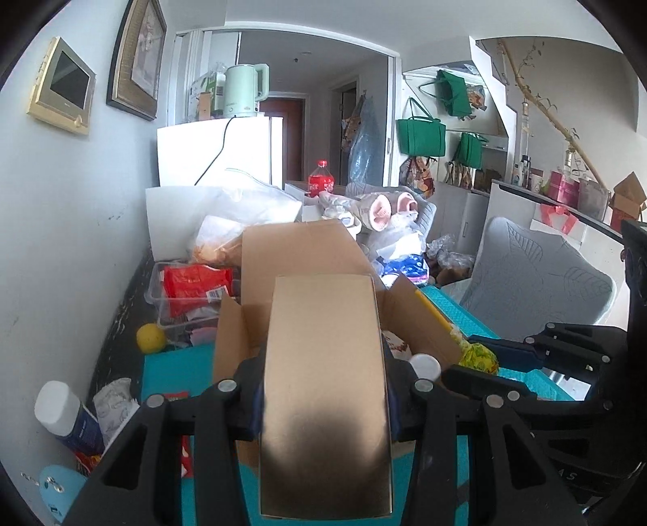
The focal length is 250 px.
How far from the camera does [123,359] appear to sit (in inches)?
12.64

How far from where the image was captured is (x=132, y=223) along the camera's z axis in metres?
0.636

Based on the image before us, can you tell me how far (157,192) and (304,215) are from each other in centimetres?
38.9

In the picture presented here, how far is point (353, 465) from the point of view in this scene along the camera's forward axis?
0.208 feet

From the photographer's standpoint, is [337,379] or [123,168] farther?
[123,168]

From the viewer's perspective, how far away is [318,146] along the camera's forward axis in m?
3.173

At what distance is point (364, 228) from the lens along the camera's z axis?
0.648 metres

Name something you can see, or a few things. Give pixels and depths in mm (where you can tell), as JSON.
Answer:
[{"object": "open cardboard box", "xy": [298, 251], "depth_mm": 462}, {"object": "white fridge", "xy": [217, 149], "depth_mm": 792}, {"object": "white-capped bottle", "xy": [66, 412]}, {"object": "grey cushion", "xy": [538, 276]}, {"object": "yellow ball", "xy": [149, 340], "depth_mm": 330}, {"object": "gold rectangular box", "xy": [325, 387], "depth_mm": 81}]

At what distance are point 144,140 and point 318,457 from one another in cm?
113.0

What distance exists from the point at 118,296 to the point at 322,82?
10.893ft

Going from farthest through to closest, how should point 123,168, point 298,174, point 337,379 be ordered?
point 298,174 > point 123,168 > point 337,379

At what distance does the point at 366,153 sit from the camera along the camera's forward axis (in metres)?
2.012

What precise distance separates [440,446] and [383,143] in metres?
2.132

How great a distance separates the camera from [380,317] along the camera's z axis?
16.62 inches

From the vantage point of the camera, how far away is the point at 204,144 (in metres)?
0.764

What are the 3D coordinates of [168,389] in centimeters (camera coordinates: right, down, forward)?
(-22.7, 17.0, 28.7)

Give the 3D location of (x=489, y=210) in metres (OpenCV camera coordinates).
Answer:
(1.207, -0.459, 1.462)

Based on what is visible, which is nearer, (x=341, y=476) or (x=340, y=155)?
(x=341, y=476)
